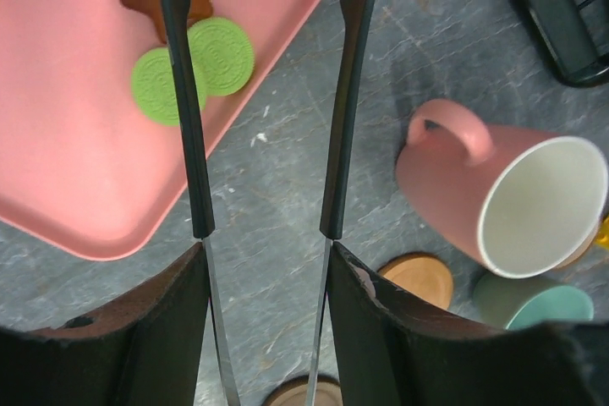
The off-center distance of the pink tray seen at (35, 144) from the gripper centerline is 13.8 cm left.
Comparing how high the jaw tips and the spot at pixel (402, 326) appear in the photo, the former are higher.
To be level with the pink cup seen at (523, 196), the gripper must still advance 7.1 cm.
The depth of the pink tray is 21.5 cm.
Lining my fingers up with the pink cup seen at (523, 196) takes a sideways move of 16.5 cm right.
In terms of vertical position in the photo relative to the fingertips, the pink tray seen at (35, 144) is further up.
